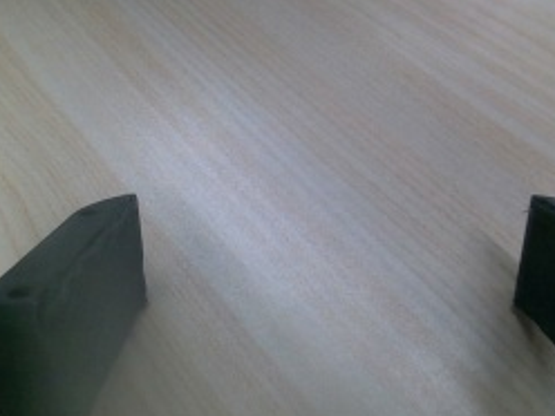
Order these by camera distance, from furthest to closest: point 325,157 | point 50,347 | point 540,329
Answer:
point 325,157
point 540,329
point 50,347

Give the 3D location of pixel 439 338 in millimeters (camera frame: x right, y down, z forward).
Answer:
(33, 26, 98)

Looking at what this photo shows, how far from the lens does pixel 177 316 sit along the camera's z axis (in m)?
0.102

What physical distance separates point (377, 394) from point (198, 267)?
0.045m

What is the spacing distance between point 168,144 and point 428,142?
0.212 ft

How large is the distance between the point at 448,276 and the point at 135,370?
0.067m

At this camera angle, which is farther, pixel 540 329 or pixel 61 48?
pixel 61 48

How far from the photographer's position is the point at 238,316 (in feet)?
0.332

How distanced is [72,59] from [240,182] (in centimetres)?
6.3

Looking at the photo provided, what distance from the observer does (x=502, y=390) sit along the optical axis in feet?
0.305

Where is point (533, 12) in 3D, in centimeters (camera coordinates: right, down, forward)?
(7.6, -5.8, 13.9)

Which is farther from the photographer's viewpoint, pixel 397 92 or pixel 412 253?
pixel 397 92

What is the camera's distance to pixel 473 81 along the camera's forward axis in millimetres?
128

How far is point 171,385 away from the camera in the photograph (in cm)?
9.6

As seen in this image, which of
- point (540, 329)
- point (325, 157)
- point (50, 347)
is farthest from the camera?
point (325, 157)

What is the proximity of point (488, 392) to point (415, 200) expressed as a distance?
4.3 centimetres

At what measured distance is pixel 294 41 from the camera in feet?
0.447

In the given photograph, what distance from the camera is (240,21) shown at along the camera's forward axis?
0.141 m

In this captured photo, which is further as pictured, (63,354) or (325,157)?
(325,157)

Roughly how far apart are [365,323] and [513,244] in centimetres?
3.8

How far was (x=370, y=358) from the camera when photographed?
0.096 metres

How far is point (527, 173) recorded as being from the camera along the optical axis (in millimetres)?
114

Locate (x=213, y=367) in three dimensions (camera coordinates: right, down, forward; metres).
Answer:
(-0.012, 0.031, 0.097)
